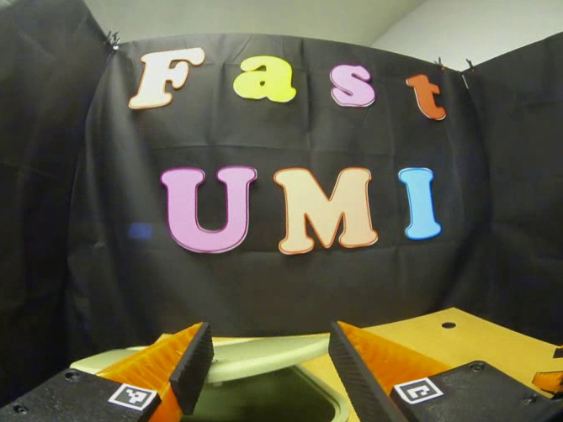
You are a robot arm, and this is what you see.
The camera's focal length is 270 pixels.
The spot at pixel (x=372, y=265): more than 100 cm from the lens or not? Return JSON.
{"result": false}
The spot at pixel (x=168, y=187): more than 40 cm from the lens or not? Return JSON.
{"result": true}
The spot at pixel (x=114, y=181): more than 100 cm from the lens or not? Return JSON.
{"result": false}
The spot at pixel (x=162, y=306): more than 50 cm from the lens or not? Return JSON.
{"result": true}
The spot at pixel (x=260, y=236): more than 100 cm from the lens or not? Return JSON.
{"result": false}
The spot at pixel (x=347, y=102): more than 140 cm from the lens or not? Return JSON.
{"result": false}
